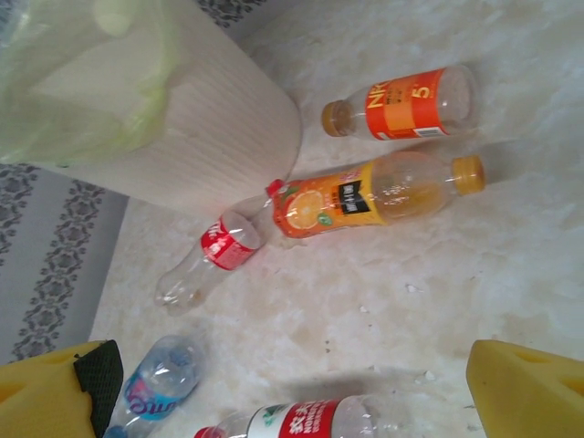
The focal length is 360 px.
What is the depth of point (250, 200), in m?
0.46
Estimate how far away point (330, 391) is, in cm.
33.8
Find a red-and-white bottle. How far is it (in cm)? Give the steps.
Location: (242, 230)
Endpoints: (207, 230), (241, 264)
Size in pixels = sqrt((241 - 207)^2 + (264 - 230)^2) = 48 px
Real size ≈ 5.9 cm
Depth = focal length * real size / size in pixels = 360 * 5.9 / 48 = 44.2 cm
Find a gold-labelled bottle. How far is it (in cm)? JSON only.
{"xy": [431, 104], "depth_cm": 29.9}
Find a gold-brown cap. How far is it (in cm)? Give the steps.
Location: (467, 168)
Endpoints: (465, 157), (472, 193)
Size in pixels = sqrt((472 - 465)^2 + (193 - 157)^2) = 37 px
Real size ≈ 2.8 cm
Depth = focal length * real size / size in pixels = 360 * 2.8 / 37 = 27.2 cm
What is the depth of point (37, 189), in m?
0.73
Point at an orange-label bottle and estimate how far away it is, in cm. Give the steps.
Location: (313, 205)
Endpoints: (320, 177), (331, 229)
Size in pixels = sqrt((331 - 320)^2 + (229 - 177)^2) = 53 px
Real size ≈ 5.2 cm
Depth = focal length * real size / size in pixels = 360 * 5.2 / 53 = 35.3 cm
